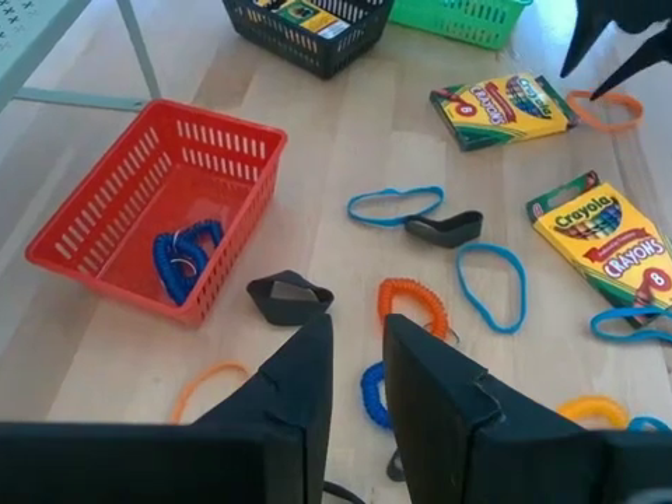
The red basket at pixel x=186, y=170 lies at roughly 37 centimetres from the camera.
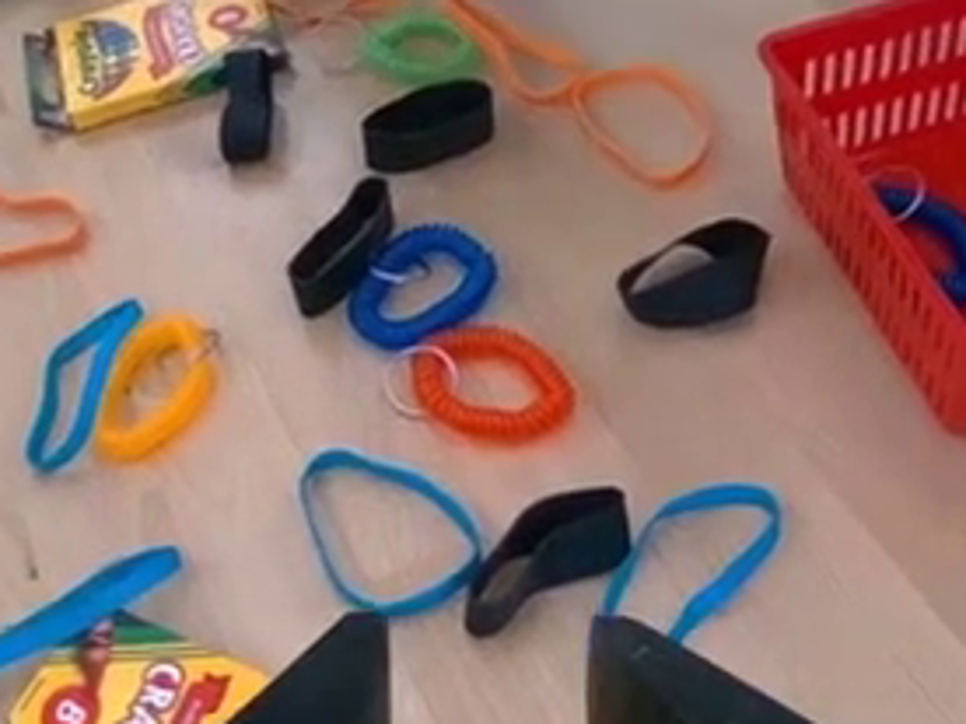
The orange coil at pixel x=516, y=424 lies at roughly 37 centimetres from the camera.
